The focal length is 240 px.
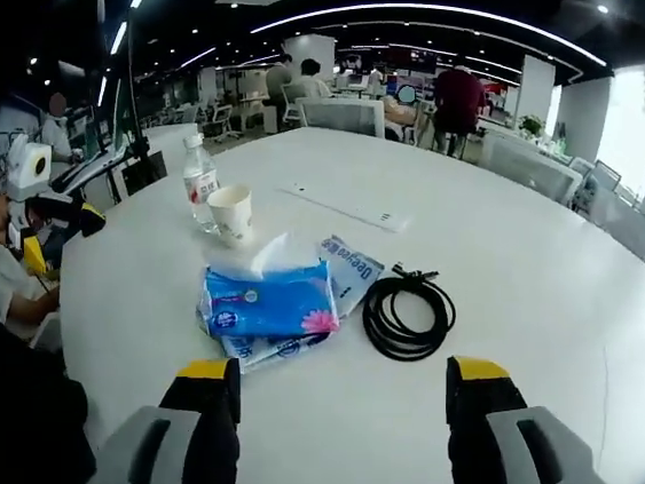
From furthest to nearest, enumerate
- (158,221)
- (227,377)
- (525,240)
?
1. (158,221)
2. (525,240)
3. (227,377)

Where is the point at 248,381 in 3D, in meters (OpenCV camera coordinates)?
(-0.080, 0.144, 0.215)

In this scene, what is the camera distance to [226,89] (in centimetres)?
423.7

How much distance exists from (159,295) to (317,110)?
3.605 ft

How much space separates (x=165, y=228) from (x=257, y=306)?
0.360 metres

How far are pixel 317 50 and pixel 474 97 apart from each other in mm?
3558

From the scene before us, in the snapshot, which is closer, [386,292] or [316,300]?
[316,300]

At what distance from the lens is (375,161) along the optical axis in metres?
0.706

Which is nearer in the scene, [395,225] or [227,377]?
[227,377]

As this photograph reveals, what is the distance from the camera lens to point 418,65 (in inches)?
111.03

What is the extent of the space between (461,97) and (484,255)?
7.664ft

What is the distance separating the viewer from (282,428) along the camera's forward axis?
177mm

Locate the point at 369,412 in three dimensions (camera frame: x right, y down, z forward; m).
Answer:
(0.043, 0.163, 0.188)

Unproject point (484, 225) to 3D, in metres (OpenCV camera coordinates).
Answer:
(0.343, -0.038, 0.437)

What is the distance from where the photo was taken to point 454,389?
7.1 cm

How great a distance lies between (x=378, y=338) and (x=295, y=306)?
9.9cm

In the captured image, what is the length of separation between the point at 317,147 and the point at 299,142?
10.6cm

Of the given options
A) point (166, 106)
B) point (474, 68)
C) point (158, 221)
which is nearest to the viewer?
point (158, 221)

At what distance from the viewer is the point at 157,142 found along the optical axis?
5.232ft

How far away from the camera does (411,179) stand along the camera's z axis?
0.606m

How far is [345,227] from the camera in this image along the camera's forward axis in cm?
42.8

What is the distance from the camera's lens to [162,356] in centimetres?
22.8

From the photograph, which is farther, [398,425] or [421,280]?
[421,280]
